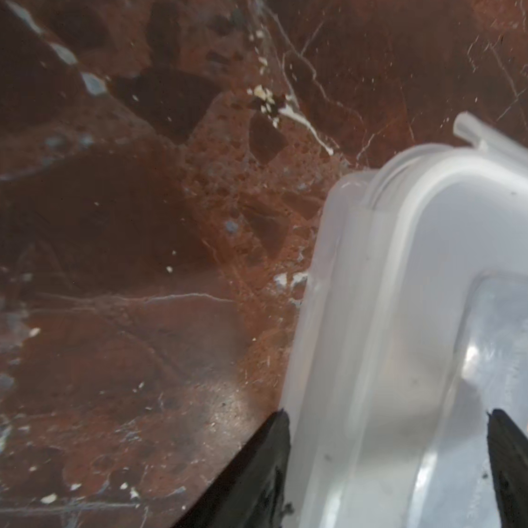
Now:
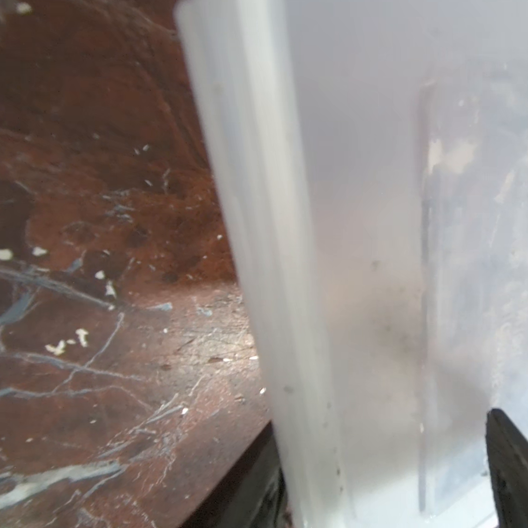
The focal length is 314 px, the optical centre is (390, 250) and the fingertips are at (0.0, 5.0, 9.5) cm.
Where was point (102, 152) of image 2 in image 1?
[109, 401]
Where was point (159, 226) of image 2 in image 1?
[162, 435]
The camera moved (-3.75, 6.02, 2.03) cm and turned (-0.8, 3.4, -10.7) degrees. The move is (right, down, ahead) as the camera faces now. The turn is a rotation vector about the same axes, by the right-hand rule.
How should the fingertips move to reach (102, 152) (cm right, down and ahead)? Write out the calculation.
Match in image 1: (109, 401)
Lens distortion: small, but non-square pixels can throw off triangulation
Depth ≈ 9.7 cm
Right of the camera ≈ -8.9 cm
Down from the camera ≈ -2.8 cm
Offset = (right, down, depth) - fingertips = (-8.9, -2.8, 9.7) - (0.0, 5.0, 9.5) = (-8.9, -7.8, 0.2) cm
Between the fingers? no
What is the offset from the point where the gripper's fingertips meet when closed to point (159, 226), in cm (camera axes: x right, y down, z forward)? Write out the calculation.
Match in image 1: (162, 435)
Lens distortion: small, but non-square pixels can throw off triangulation
Depth ≈ 10.9 cm
Right of the camera = (x - centre x) · depth / focal length = (159 - 390) · 10.9 / 314 = -8.0 cm
Down from the camera = (y - centre y) · depth / focal length = (226 - 250) · 10.9 / 314 = -0.8 cm
Offset = (right, down, depth) - fingertips = (-8.0, -0.8, 10.9) - (0.0, 5.0, 9.5) = (-8.0, -5.8, 1.4) cm
Between the fingers? no
